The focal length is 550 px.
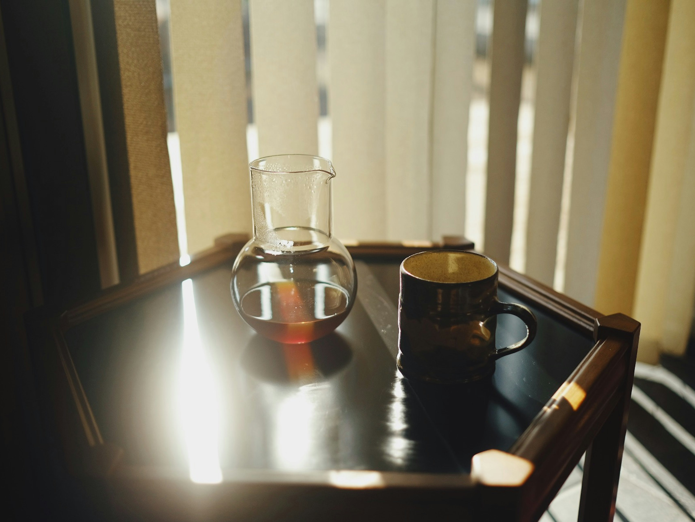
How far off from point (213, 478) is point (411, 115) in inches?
33.3

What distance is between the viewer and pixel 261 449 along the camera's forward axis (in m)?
0.40

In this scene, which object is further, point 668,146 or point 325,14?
point 668,146

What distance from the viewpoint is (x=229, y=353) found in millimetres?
532

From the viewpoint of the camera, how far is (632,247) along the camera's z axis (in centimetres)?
126

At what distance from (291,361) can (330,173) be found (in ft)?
0.61

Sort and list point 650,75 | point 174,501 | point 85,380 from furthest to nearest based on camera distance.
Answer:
1. point 650,75
2. point 85,380
3. point 174,501

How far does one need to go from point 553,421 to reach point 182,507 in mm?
257

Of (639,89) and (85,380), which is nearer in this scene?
(85,380)

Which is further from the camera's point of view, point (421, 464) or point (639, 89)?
point (639, 89)

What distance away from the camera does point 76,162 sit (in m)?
0.77

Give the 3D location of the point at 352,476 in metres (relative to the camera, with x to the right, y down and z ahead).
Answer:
(0.00, 0.14, 0.35)

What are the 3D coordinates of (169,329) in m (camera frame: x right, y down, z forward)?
(-0.19, 0.07, 0.58)

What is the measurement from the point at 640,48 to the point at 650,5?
8 cm

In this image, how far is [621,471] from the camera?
982 millimetres

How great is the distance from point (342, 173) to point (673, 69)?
2.59 ft

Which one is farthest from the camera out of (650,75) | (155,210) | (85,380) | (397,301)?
(650,75)

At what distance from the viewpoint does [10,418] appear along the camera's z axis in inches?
27.7

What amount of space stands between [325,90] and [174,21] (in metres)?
0.30

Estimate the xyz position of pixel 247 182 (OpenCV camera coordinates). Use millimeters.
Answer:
(-174, -135, 965)

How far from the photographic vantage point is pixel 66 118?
75 cm

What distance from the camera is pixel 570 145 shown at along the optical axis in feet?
4.16

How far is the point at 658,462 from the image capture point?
0.99m
